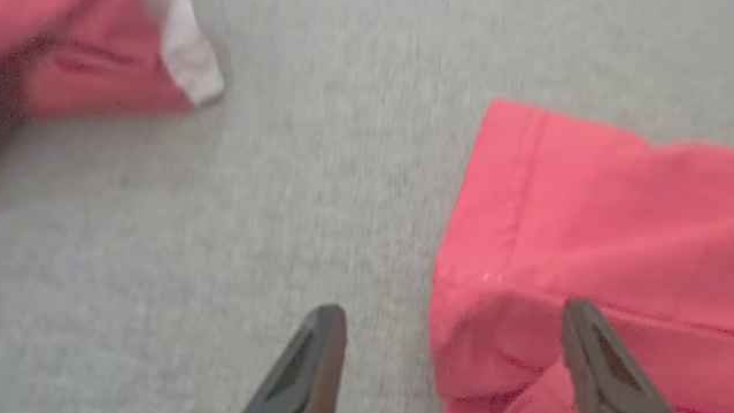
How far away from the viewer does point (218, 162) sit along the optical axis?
0.181m

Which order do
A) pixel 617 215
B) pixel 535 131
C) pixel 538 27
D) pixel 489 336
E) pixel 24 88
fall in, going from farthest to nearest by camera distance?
pixel 538 27 → pixel 24 88 → pixel 535 131 → pixel 617 215 → pixel 489 336

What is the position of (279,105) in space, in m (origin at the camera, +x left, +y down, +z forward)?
(0.028, -0.033, 0.197)

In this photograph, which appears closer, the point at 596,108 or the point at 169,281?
the point at 169,281

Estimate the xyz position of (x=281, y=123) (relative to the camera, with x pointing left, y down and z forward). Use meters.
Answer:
(0.027, -0.026, 0.192)

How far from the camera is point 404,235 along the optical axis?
6.32 inches

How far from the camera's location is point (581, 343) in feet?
0.288

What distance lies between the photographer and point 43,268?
0.521 feet

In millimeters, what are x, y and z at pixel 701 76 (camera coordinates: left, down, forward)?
(-129, -51, 207)

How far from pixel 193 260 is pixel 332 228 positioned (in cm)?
3.8

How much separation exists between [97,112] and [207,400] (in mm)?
105

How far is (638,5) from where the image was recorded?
243mm

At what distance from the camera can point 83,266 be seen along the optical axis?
0.520ft

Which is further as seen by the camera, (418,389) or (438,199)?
(438,199)

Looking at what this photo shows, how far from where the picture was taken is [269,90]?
203 mm

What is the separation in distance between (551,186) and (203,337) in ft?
0.315

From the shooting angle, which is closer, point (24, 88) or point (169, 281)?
point (169, 281)

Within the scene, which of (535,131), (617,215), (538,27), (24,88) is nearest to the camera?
(617,215)

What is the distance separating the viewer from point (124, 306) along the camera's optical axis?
0.150 metres

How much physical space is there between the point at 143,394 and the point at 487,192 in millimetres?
97

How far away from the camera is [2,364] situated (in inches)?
5.60

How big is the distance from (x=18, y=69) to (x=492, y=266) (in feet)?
0.485

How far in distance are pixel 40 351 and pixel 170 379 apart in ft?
0.109
